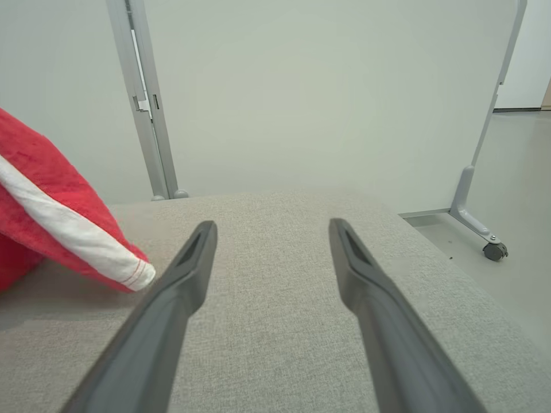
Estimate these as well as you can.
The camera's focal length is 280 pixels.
How far does the point at 155,264 lie from the point of view of this shot?
[A] 49.5 cm [B] 30.3 cm
Answer: [B] 30.3 cm
What's the distance to the pale partition panel located at 309,92 from the camera position?
[A] 33.6 cm [B] 72.2 cm
Answer: [B] 72.2 cm
Give me the direct distance from the point at 155,264 to the pale partition panel located at 309,92.
[A] 28.7 cm [B] 59.3 cm [C] 13.9 cm
Answer: [B] 59.3 cm
Depth to the point at 12,184, please.
[A] 87.8 cm [B] 18.4 cm [C] 40.2 cm [D] 192.0 cm
Answer: [B] 18.4 cm
Say whether the point at 489,215 is located less than 90 cm from the camera that shot this.
[A] No [B] Yes
Answer: [A] No
What distance is the point at 352,375 from the camera at?
[A] 30.2 cm [B] 43.7 cm [C] 20.8 cm
Answer: [C] 20.8 cm
